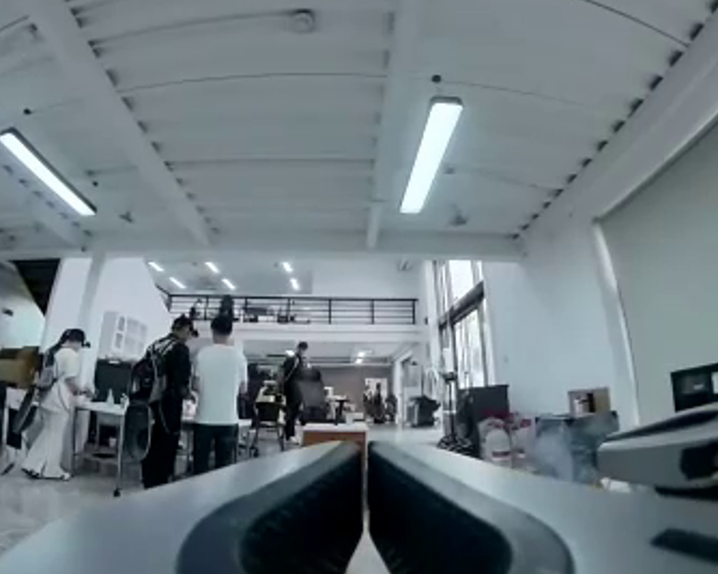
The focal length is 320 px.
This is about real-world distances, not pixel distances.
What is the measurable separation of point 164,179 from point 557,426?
3.930 m

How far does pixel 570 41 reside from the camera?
1.425m

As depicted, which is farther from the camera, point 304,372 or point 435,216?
point 304,372

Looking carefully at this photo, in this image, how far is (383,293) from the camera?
5.882 m

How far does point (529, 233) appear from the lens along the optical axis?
3568 millimetres

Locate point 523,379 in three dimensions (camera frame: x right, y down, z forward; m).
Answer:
(2.108, 1.197, 3.814)

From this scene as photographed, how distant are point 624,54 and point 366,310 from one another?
5089mm

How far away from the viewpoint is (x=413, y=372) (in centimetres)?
599.1

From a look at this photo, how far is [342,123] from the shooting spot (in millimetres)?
2178

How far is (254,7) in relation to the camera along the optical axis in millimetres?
1336

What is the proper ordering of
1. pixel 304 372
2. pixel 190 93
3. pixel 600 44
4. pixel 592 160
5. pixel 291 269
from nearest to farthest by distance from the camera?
pixel 600 44 < pixel 190 93 < pixel 592 160 < pixel 304 372 < pixel 291 269

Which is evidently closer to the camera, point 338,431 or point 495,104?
point 495,104

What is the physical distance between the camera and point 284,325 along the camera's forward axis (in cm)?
569.9

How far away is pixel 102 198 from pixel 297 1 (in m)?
2.967

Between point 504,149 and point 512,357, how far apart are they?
9.385ft

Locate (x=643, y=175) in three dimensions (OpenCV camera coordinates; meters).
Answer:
(2.307, -0.895, 2.026)

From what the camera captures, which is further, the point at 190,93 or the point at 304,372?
the point at 304,372

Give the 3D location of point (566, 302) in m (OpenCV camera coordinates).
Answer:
(2.152, 0.165, 3.018)

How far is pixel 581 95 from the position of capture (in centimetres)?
178.5

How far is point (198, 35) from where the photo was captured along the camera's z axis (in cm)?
144.7

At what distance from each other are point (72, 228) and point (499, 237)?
546.2 cm

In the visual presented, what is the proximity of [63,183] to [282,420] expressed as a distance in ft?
12.018

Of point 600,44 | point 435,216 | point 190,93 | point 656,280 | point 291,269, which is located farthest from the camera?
point 291,269
